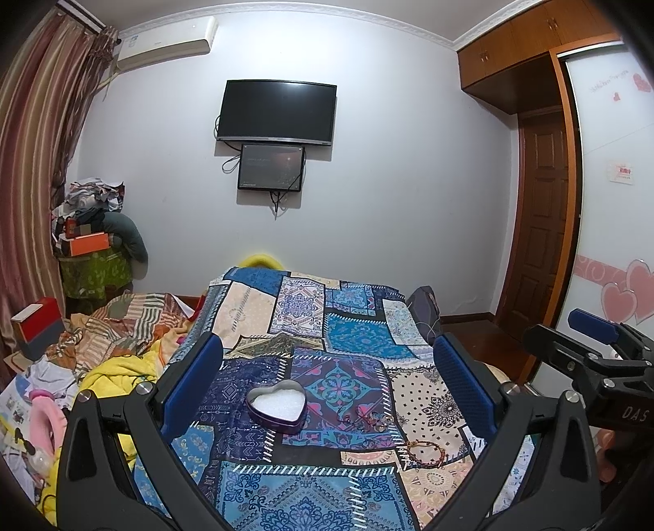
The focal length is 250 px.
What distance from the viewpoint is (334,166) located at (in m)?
1.54

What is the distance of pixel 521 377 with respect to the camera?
39.40 inches

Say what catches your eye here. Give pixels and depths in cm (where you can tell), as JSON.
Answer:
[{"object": "purple heart-shaped tin", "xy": [277, 405], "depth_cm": 35.6}, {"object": "TV", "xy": [278, 112], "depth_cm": 133.8}, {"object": "door", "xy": [544, 229]}, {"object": "beaded bracelet", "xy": [425, 451]}, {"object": "patchwork bedspread", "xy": [311, 311], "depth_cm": 85.0}]

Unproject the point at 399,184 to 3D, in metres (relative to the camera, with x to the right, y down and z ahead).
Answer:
(0.507, -0.566, 1.639)

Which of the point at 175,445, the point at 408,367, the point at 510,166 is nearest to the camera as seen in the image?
the point at 175,445

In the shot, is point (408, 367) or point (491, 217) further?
point (491, 217)

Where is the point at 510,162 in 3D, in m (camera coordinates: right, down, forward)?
(1.713, -0.957, 1.735)

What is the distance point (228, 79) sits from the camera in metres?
1.27

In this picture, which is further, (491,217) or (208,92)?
(491,217)

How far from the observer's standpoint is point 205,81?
1.24 meters

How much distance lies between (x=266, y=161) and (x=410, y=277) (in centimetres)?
130.1

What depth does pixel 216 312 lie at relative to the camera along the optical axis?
27.32 inches

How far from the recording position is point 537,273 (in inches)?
59.75

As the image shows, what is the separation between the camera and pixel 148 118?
1228 millimetres

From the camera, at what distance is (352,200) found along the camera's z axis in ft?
5.31

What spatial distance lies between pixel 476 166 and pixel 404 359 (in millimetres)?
1830

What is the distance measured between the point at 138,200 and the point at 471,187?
8.308 ft

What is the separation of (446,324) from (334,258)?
1173 mm
